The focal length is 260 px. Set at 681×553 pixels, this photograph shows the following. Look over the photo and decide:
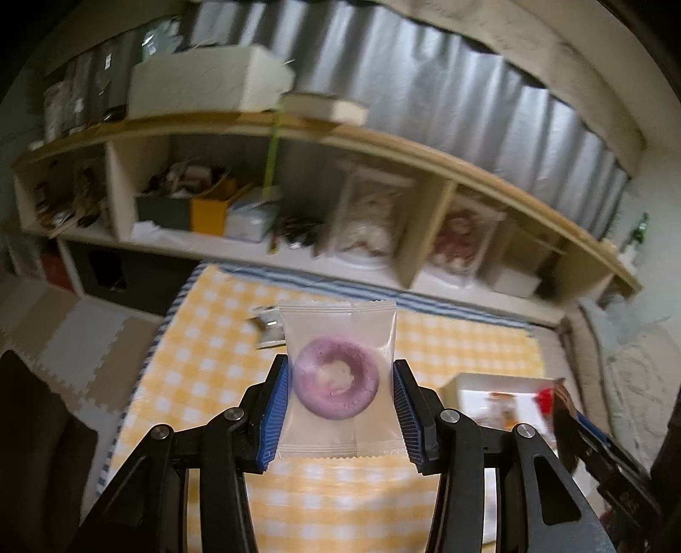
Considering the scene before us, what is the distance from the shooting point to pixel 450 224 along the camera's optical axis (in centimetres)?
55.0

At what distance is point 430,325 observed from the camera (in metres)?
0.499

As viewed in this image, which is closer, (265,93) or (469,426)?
(469,426)

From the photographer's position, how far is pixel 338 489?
269mm

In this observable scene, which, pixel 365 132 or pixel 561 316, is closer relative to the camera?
pixel 365 132

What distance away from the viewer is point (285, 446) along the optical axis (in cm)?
9.1

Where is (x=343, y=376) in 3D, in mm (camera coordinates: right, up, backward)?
(1, -34, -107)

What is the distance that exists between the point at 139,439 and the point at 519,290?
2.859 ft

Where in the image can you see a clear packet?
(339, 374)

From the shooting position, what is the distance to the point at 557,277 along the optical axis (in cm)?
73.7

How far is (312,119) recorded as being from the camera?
33.1 cm

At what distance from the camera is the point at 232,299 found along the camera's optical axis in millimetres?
425

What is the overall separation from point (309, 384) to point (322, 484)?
25.8 centimetres

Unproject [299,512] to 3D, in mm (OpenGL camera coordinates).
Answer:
(-48, -257, -235)

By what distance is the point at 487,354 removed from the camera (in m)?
0.484

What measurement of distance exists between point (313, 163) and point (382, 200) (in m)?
0.229

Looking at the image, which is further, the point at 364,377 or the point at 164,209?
the point at 164,209

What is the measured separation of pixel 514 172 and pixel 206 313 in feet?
2.799
